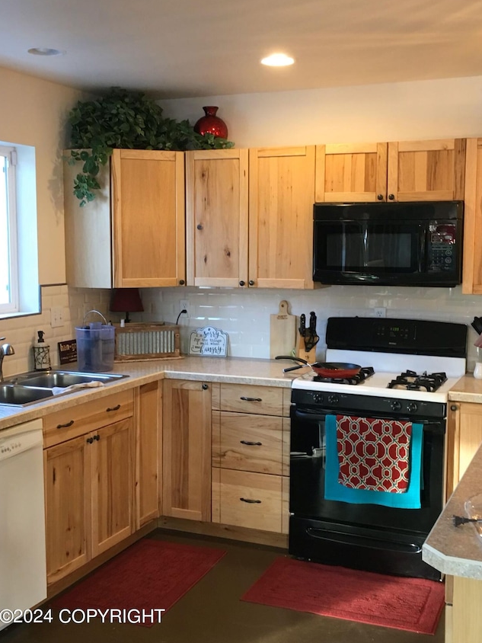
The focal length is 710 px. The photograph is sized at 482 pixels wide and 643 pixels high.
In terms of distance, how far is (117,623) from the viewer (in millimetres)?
2993

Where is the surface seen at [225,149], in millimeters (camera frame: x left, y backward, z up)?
(91, -4019, 974)

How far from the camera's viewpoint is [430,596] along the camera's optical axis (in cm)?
325

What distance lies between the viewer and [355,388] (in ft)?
11.4

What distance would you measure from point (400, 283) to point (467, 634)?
2.23 metres

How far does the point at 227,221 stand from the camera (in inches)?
159

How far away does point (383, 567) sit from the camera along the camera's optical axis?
11.3 feet

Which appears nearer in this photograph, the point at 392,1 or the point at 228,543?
the point at 392,1

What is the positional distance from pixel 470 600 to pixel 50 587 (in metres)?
2.13

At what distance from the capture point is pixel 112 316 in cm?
460

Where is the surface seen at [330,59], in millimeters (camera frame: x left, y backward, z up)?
(-428, -3403, 1260)

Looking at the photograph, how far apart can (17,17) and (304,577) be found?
2.78m

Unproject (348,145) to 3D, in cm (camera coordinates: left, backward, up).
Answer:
(-56, -373, 92)

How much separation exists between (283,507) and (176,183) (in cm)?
191

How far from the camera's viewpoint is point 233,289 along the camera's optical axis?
4410 mm

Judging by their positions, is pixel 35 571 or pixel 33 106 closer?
pixel 35 571

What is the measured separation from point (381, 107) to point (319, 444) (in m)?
1.90

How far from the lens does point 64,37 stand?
3070mm

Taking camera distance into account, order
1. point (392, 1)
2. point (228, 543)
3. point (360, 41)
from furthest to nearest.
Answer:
1. point (228, 543)
2. point (360, 41)
3. point (392, 1)

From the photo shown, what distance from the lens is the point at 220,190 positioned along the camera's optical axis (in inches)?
159

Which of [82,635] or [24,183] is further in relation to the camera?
[24,183]

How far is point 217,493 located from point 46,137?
2172 mm

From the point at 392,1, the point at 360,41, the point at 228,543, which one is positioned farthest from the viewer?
the point at 228,543
